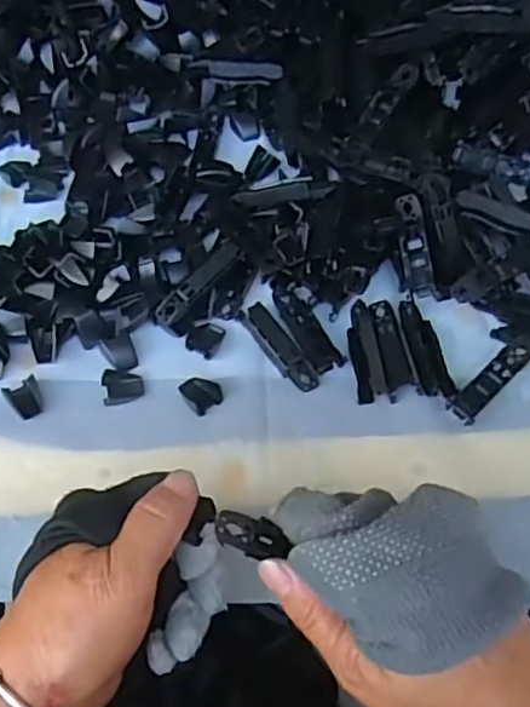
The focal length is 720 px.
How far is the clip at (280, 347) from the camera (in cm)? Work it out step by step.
Opposite edges: (247, 308), (314, 388)
Real span ≈ 6.1 cm
Apparent span = √((314 − 247)² + (388 − 308)²) = 104 px
Distance = focal length × real span ÷ apparent span = 720 × 6.1 ÷ 104 = 42.2 cm
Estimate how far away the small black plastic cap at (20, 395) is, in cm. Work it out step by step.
Opposite edges: (22, 380), (38, 415)
Real span ≈ 2.1 cm
Apparent span = √((38 − 22)² + (415 − 380)²) = 38 px
Distance = focal length × real span ÷ apparent span = 720 × 2.1 ÷ 38 = 39.8 cm
